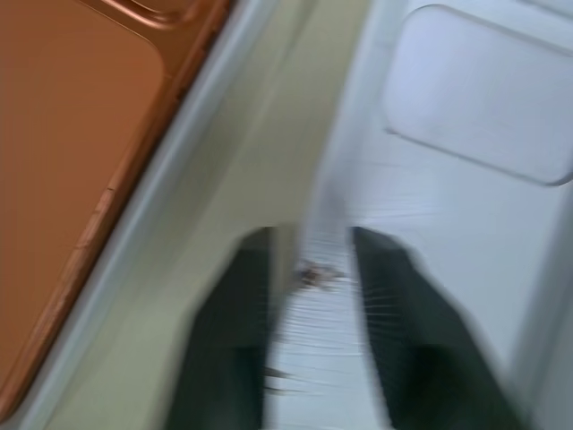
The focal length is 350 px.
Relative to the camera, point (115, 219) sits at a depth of 91mm.
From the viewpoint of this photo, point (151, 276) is 103mm away.
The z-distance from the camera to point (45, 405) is 97mm.
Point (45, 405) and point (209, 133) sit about 90mm from each other.
